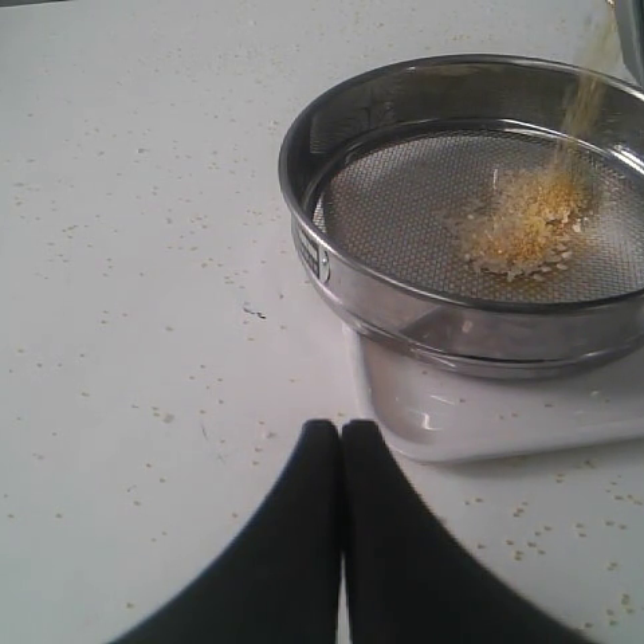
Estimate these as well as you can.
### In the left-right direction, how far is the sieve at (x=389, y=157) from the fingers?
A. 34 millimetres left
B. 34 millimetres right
B

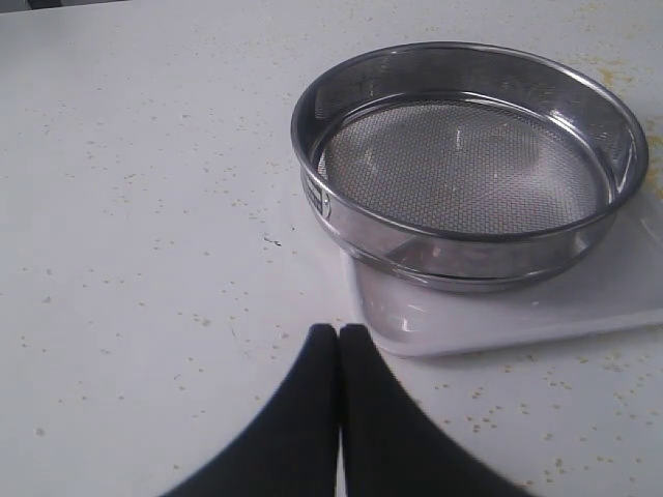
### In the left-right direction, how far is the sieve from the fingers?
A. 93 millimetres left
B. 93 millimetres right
B

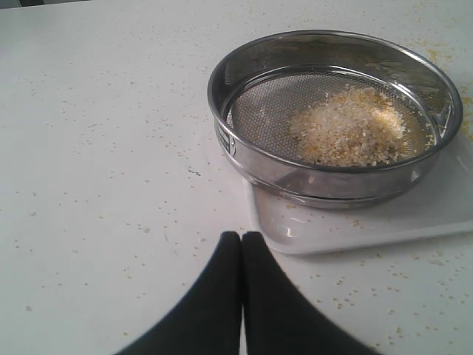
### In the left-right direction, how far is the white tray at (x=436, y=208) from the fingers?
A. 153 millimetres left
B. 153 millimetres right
B

